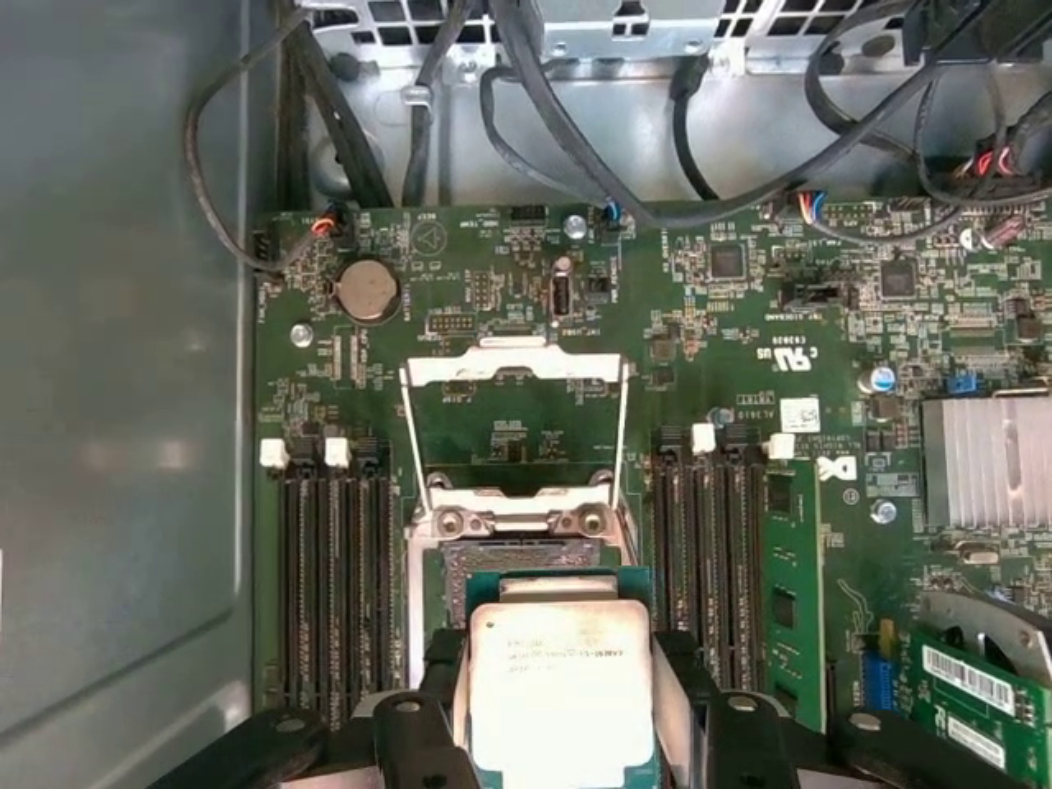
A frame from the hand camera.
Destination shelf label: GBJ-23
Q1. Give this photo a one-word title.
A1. Motherboard

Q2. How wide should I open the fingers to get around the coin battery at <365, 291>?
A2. 2.2 centimeters or so.

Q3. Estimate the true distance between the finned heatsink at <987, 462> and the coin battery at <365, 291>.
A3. Just about 20.8 centimeters.

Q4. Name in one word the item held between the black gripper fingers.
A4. Processor

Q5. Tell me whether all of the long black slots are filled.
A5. No, most of the slots are empty.

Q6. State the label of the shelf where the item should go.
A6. The item should go to shelf GBJ-23.

